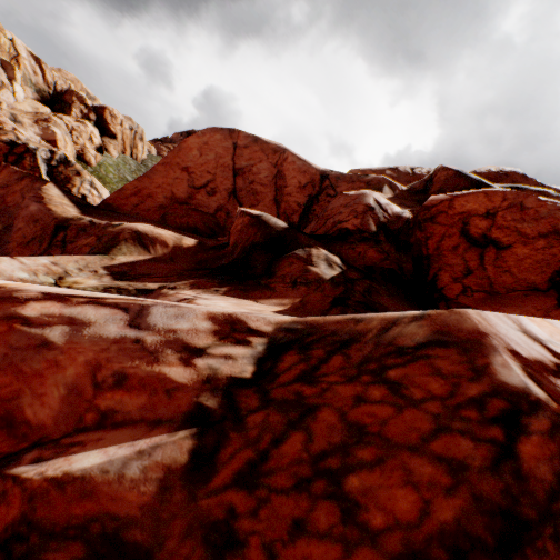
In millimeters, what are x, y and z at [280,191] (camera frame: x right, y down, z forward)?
(72, -6179, 24914)

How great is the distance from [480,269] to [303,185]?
1429 centimetres

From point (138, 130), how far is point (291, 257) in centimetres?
5619

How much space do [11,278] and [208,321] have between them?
8194 mm

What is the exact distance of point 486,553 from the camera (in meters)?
2.53

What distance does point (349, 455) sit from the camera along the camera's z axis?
325cm

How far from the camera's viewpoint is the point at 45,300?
16.8ft

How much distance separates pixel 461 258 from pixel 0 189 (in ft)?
80.1

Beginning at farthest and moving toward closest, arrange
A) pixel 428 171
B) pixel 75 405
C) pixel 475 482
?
pixel 428 171, pixel 75 405, pixel 475 482

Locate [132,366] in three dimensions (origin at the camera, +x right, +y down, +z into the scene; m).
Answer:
(-1.80, 1.06, 4.43)

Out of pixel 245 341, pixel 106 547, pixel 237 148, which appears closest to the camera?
pixel 106 547

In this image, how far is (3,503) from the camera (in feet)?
11.0

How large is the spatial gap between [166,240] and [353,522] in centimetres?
1498

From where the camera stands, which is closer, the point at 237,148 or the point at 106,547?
the point at 106,547

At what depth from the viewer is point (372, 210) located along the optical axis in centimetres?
1734

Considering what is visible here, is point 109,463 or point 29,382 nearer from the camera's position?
point 109,463

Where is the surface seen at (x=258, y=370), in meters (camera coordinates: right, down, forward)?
(-0.29, 1.22, 4.82)

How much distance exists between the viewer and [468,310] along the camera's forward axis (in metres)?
4.55

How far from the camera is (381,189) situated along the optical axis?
22.2m

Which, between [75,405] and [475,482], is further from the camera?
[75,405]

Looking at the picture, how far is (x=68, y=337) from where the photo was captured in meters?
4.63

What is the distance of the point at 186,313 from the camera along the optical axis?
5.55 metres

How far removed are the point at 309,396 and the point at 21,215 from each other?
19.1 metres
